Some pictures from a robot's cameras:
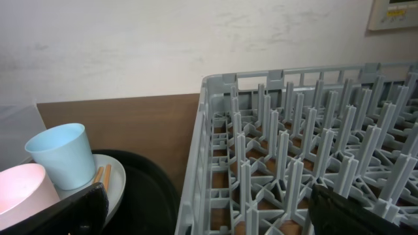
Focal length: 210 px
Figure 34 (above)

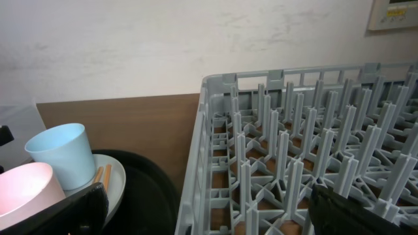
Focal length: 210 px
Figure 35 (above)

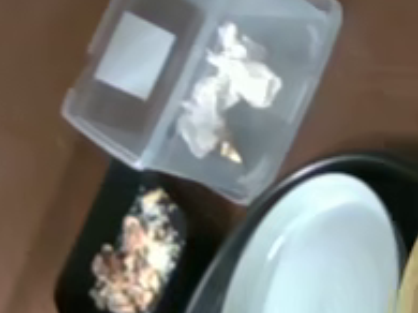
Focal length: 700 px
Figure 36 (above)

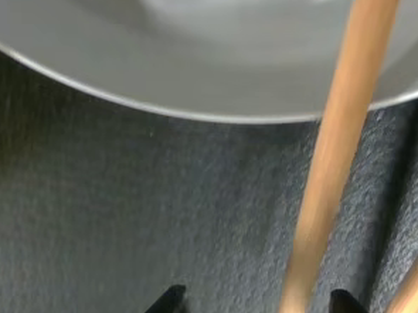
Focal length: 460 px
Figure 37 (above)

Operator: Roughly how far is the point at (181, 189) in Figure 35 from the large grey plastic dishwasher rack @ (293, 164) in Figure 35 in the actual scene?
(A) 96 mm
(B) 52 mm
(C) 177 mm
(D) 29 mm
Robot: (C)
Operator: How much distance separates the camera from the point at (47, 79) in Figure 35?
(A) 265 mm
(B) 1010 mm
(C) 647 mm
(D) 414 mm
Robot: (C)
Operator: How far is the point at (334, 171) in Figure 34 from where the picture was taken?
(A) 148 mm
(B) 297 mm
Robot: (B)
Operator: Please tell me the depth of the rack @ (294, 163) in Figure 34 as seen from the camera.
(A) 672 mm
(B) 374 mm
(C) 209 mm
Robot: (C)
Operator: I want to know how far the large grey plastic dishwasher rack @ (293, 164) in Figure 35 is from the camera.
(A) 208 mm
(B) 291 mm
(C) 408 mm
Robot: (A)
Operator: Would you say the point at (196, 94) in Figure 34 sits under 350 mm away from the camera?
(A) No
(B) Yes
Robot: (A)
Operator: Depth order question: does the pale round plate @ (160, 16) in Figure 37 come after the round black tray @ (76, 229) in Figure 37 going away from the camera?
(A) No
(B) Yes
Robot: (A)
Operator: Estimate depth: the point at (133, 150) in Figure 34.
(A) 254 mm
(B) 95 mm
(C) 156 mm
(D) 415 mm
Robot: (D)
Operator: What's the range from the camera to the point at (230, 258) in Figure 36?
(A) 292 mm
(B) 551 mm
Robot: (B)
